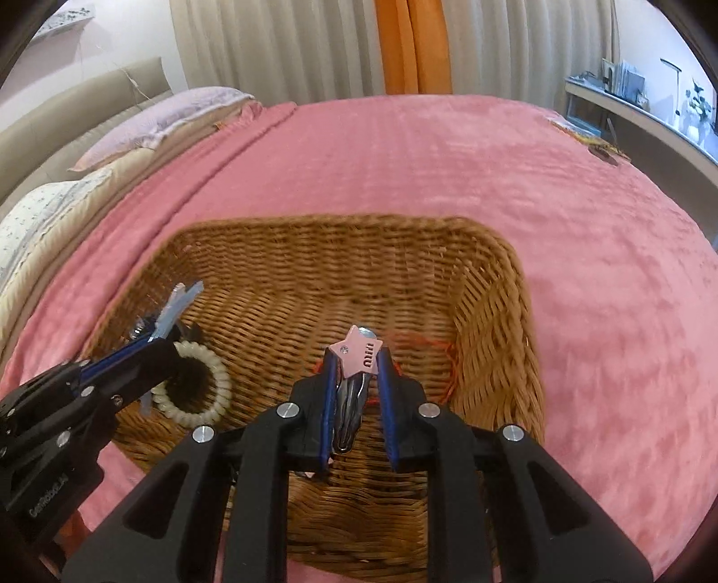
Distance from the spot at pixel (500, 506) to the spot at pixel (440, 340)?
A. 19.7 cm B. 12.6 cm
B.
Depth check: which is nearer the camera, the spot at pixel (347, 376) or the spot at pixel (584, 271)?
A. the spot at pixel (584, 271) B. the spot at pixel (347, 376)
B.
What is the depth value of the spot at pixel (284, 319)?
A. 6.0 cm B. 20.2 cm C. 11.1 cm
B.
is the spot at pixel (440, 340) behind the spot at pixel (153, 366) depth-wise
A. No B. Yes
B.
